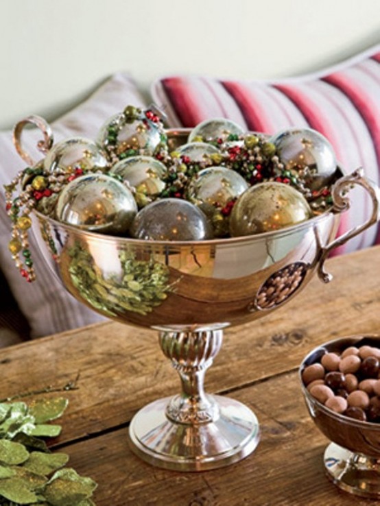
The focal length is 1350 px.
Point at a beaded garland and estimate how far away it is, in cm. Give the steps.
Pixel: (177, 179)
Endpoints: (7, 201), (309, 169)
Apparent size = √((309 − 7)² + (201 − 169)²) = 304 px
Physical size ≈ 28.7 cm
Distance from the camera = focal length × physical size ÷ apparent size = 1350 × 28.7 ÷ 304 = 127.5 cm
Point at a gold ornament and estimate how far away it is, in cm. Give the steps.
Pixel: (267, 209)
Endpoints: (230, 219), (305, 199)
Apparent size = √((305 − 230)² + (219 − 199)²) = 78 px
Physical size ≈ 6.8 cm
Distance from the camera = focal length × physical size ÷ apparent size = 1350 × 6.8 ÷ 78 = 117.7 cm
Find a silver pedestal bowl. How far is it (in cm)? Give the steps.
Pixel: (196, 313)
Endpoints: (130, 445), (358, 171)
Apparent size = √((358 − 130)² + (445 − 171)²) = 356 px
Physical size ≈ 31.6 cm
Distance from the camera = focal length × physical size ÷ apparent size = 1350 × 31.6 ÷ 356 = 119.8 cm
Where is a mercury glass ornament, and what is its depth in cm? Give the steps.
Pixel: (171, 222)
Endpoints: (133, 221), (209, 223)
Apparent size = √((209 − 133)² + (223 − 221)²) = 76 px
Physical size ≈ 6.5 cm
Distance from the camera = focal length × physical size ÷ apparent size = 1350 × 6.5 ÷ 76 = 115.5 cm
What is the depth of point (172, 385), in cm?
141.4
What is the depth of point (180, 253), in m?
1.14
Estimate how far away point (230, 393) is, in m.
1.40
